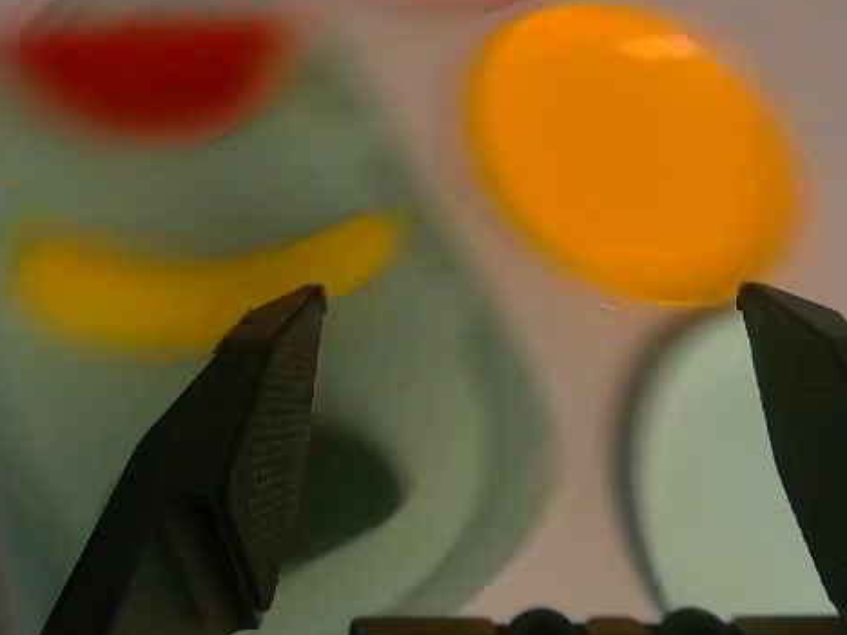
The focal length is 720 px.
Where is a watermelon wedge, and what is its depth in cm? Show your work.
Location: (147, 80)
Opposite edges: (146, 18), (148, 141)
Size in the image = √((148 - 146)² + (141 - 18)²) = 123 px
Physical size ≈ 5.4 cm
Depth = focal length · physical size / size in the image = 720 · 5.4 / 123 = 31.6 cm
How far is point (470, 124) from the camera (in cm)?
37.4
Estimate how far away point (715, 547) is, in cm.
30.6
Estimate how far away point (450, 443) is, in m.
0.298
